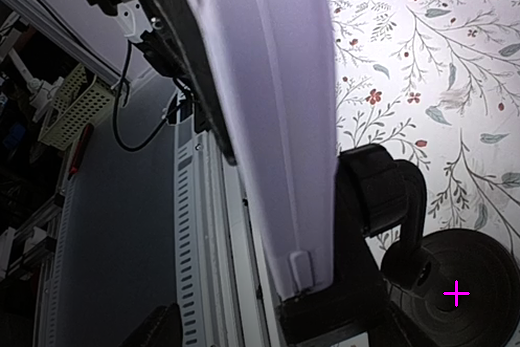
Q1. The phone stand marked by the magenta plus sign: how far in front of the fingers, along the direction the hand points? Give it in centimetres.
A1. Roughly 8.6 centimetres

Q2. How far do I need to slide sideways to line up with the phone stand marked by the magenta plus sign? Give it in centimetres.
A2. 13.3 centimetres to the right

